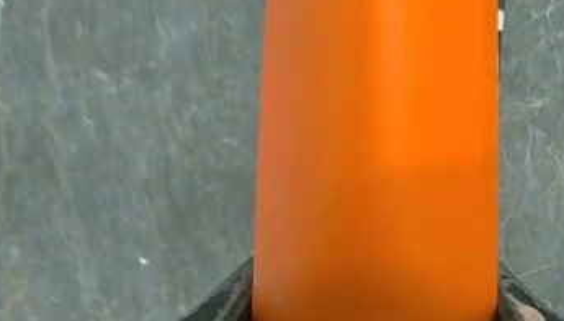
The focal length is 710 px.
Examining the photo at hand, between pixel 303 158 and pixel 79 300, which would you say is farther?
pixel 79 300

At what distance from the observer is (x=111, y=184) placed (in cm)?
48.3

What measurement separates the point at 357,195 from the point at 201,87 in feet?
1.278

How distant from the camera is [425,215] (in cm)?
9.2

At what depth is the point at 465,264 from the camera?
0.307 ft

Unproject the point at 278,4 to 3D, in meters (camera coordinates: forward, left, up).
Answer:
(0.098, 0.000, 0.021)

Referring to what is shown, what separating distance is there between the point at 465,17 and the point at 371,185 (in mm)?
25

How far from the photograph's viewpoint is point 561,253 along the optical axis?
39.0 centimetres

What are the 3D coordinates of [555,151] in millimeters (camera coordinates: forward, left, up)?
(399, -161, 5)

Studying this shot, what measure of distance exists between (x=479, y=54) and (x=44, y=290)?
0.444 m

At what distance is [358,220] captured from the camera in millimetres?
92

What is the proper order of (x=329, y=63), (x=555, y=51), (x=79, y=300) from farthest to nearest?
(x=79, y=300), (x=555, y=51), (x=329, y=63)

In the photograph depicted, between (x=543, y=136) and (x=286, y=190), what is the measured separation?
1.119 ft

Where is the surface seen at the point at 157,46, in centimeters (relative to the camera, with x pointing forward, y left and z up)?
(48.8, 8.0, 7.5)

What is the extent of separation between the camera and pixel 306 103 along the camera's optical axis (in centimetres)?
9.5

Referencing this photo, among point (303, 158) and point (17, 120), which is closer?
point (303, 158)

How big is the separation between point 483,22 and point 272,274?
4.5cm

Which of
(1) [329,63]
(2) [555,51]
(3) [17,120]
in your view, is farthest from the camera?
(3) [17,120]

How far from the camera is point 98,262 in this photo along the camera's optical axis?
1.565ft

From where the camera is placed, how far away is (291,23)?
9.6 cm

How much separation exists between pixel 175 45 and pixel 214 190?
0.102 meters

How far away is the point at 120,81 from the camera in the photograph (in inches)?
19.40

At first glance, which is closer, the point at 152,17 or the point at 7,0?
the point at 152,17
